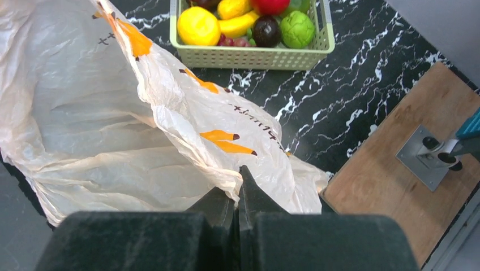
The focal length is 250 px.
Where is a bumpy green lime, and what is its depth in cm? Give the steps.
Position in the image: (297, 27)
Opposite edges: (286, 17), (307, 44)
Size in pixels = √((307 − 286)² + (44 − 17)²) = 34 px
Actual size ≈ 6.9 cm
Distance from the camera = focal length × actual size ÷ size in pixels = 250 × 6.9 ÷ 34 = 50.7 cm
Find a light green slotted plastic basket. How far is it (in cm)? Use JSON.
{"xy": [200, 56], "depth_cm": 44.8}
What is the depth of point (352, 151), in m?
0.496
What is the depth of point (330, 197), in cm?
45.6
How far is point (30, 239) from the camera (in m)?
0.387
